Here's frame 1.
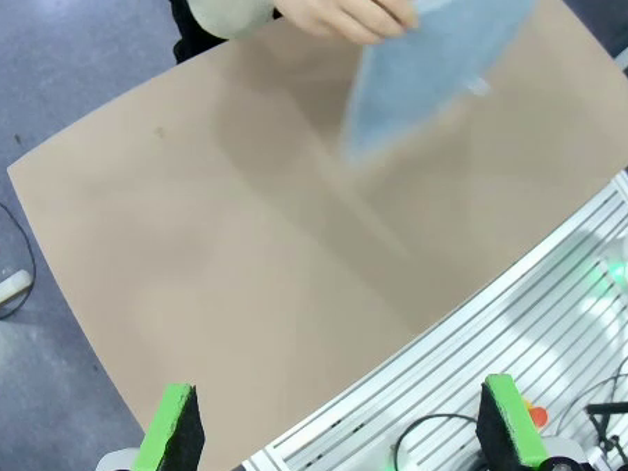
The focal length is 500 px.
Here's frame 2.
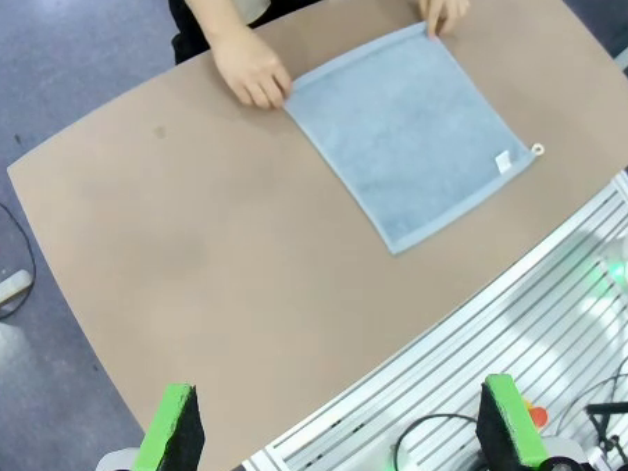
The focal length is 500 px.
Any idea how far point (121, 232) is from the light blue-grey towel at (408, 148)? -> 48.5 centimeters
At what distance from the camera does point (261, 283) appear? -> 73.9 centimeters
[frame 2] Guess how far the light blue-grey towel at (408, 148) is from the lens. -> 83.3 centimeters
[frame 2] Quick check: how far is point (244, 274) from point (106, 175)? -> 27.7 centimeters
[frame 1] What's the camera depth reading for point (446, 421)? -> 84.7 centimeters
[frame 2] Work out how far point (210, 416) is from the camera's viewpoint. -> 67.8 centimeters
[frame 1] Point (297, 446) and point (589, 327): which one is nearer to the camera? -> Point (297, 446)
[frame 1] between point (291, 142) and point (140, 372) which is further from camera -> Point (291, 142)
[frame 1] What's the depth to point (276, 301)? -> 73.5 centimeters
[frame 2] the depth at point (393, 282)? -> 76.3 centimeters
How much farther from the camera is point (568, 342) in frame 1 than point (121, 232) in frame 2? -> 18.4 centimeters
